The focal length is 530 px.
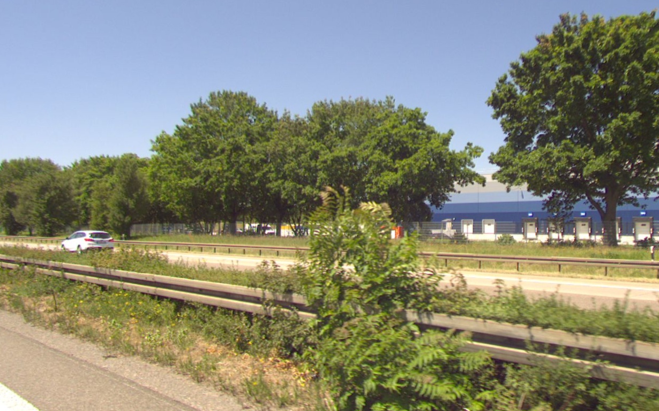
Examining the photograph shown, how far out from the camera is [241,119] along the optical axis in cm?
6760

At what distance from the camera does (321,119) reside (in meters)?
56.1

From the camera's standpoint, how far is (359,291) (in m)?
13.6

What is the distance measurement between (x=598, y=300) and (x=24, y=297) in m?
10.9

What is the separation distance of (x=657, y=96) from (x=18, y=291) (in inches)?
1331

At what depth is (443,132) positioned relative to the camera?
1961 inches

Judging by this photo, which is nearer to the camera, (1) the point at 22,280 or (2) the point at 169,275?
(2) the point at 169,275

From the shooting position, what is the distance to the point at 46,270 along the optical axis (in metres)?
12.0

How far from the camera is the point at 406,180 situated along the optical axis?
155 feet

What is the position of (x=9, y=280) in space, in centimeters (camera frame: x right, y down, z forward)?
(-698, 162, 1262)

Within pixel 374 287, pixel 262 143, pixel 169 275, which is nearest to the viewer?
pixel 169 275

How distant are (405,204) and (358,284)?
34.9 meters

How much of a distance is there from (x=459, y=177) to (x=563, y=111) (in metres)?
11.0

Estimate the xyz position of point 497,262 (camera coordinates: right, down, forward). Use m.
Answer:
(8.93, 2.93, 27.53)

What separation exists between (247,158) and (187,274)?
5065 cm

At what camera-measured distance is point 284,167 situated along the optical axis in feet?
191

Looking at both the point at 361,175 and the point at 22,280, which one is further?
the point at 361,175

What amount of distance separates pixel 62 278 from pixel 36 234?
83199 mm

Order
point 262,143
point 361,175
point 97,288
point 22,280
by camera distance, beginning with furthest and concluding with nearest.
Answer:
point 262,143 > point 361,175 > point 22,280 > point 97,288

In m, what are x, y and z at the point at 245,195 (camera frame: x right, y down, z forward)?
(-10.19, -1.19, 67.50)

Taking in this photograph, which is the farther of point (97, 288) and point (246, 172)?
point (246, 172)

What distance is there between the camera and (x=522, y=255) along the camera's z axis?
27775mm

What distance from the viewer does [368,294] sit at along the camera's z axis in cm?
1268
